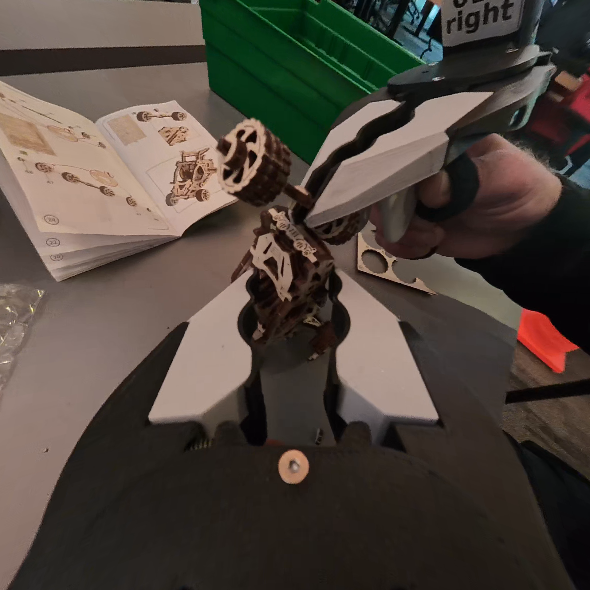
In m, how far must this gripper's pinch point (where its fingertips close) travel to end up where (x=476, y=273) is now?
0.282

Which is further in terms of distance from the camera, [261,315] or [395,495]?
[261,315]

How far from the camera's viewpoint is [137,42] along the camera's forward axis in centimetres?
34.9

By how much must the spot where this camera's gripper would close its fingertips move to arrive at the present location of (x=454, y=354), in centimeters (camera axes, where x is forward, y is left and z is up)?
(8.9, -15.5, -7.3)

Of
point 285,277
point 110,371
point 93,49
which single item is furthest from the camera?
point 93,49

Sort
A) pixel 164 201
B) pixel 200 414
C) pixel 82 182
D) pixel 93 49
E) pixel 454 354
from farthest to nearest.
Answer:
1. pixel 93 49
2. pixel 454 354
3. pixel 164 201
4. pixel 82 182
5. pixel 200 414

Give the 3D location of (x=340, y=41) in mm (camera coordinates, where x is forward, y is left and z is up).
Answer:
(379, -69, 388)

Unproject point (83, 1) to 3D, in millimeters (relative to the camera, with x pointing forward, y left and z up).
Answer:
(361, 308, 428)

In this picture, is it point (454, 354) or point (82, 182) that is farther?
point (454, 354)

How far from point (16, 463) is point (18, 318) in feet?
0.264

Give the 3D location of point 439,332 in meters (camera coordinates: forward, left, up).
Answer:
(0.249, -0.145, -0.038)

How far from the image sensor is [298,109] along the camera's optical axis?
0.282 metres

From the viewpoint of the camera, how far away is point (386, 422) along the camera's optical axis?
62 millimetres

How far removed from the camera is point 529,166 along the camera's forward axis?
0.143m

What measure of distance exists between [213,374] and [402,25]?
5764 millimetres

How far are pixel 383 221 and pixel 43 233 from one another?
207 millimetres

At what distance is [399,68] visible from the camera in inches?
14.19

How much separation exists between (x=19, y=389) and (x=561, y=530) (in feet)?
1.241

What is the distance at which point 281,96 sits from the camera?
28.6cm

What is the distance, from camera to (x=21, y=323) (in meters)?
0.151

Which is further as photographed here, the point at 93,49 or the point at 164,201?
the point at 93,49

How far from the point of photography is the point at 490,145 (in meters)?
0.143

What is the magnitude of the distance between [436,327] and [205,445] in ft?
0.815

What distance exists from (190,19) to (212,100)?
0.256 meters

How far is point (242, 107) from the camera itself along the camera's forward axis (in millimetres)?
329

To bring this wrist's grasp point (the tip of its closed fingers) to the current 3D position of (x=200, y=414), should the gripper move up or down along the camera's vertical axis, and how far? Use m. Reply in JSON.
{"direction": "down", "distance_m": 0.045}

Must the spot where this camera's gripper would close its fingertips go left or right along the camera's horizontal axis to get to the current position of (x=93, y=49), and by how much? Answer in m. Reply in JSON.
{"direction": "left", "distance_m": 0.253}
